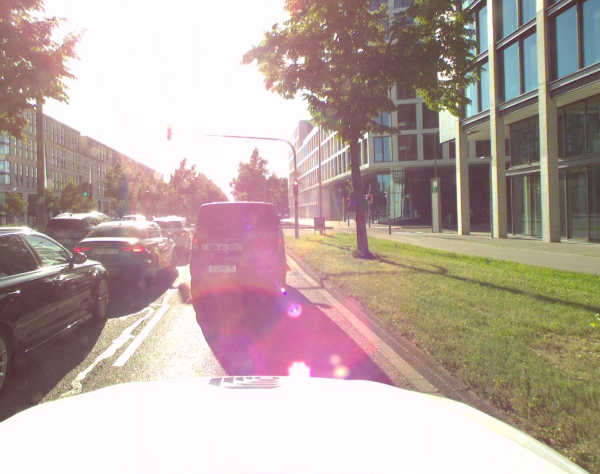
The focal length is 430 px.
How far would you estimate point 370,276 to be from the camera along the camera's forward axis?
32.4ft

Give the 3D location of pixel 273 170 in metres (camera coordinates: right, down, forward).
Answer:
(-4.61, -10.52, 69.44)

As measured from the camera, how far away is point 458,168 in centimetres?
3061

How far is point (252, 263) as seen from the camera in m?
7.52

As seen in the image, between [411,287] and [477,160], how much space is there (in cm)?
4508

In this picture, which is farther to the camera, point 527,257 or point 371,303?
point 527,257

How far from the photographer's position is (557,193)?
22.2 m

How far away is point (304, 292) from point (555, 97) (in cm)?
1915

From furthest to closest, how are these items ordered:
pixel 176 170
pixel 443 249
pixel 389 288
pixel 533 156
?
pixel 176 170, pixel 533 156, pixel 443 249, pixel 389 288

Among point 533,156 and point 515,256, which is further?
point 533,156

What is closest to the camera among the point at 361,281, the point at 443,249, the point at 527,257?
the point at 361,281

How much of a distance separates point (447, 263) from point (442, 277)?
10.1 feet

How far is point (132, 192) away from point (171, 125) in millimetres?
57954

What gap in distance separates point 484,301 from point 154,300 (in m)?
5.50

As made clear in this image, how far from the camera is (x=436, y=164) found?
50.0 metres

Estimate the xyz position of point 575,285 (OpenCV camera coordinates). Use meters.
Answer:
(5.07, 0.87, 9.04)

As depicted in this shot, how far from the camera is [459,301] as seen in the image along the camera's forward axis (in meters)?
7.39

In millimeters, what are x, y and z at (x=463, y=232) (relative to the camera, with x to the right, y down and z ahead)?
(10491, -366, 30538)

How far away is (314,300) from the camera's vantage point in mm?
8030

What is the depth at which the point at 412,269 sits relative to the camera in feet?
36.2

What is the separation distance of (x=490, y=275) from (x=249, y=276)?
565cm

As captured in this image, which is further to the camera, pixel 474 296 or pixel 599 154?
pixel 599 154

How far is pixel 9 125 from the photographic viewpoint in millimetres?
13983
